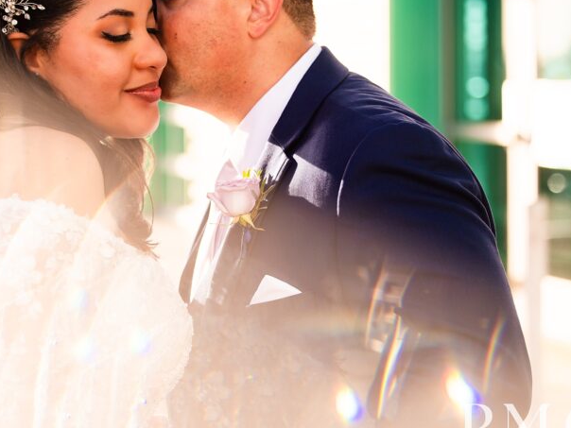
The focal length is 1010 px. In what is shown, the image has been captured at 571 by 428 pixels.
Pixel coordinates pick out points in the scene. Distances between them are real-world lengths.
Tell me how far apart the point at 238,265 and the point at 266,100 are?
0.61 metres

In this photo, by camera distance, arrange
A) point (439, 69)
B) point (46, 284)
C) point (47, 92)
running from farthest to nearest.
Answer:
point (439, 69) > point (47, 92) > point (46, 284)

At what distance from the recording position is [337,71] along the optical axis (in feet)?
9.11

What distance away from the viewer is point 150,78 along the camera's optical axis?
296 centimetres

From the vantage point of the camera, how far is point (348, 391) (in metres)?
2.41

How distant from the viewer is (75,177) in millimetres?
2372

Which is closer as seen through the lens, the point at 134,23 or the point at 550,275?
the point at 134,23

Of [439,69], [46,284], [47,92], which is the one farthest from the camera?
[439,69]

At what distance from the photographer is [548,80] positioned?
24.1 feet

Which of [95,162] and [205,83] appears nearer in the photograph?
[95,162]

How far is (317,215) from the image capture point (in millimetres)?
2434

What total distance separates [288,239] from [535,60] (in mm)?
5398

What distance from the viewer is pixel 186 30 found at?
10.1 ft

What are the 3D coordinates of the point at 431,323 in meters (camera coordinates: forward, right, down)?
(2.23, 0.32, 0.24)

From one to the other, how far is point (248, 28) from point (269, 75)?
17 cm

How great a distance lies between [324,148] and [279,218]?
21cm

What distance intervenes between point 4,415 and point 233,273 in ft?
2.17

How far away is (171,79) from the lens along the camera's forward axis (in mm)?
3161

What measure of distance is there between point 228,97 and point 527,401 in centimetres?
127

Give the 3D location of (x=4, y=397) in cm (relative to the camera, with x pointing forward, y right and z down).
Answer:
(219, -61, 40)

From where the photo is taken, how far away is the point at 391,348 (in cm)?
232

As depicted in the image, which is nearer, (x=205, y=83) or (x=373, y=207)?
(x=373, y=207)

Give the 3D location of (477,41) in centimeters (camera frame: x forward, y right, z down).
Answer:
(751, 143, -129)
